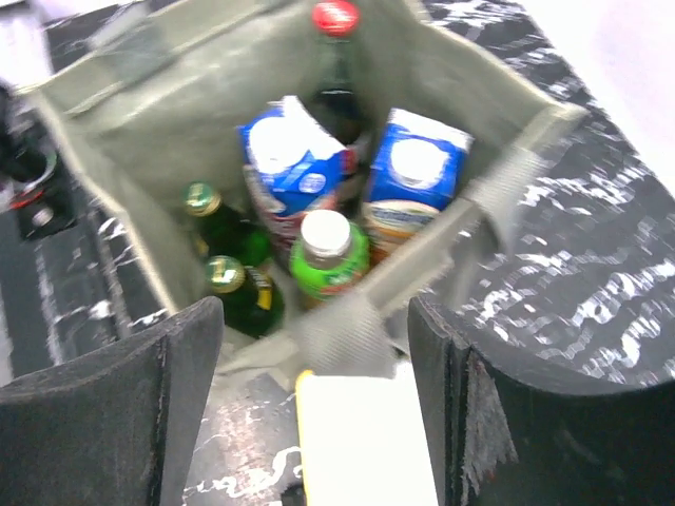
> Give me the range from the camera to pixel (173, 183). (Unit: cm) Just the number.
36.8
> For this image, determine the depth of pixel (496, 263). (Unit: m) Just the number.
0.515
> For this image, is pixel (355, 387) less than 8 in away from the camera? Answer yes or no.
no
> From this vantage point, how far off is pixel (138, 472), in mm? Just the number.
83
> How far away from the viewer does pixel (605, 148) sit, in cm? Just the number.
56.8
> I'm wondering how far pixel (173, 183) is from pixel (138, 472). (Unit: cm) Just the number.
32.4
